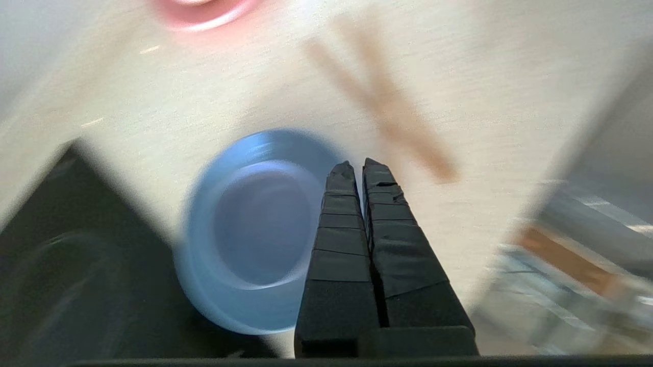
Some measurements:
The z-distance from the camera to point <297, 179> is 328 millimetres.
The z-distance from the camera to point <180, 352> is 342 millimetres.
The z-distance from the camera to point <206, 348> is 335 millimetres.
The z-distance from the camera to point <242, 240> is 333 millimetres.
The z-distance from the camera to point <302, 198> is 323 millimetres.
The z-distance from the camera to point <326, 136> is 345 millimetres.
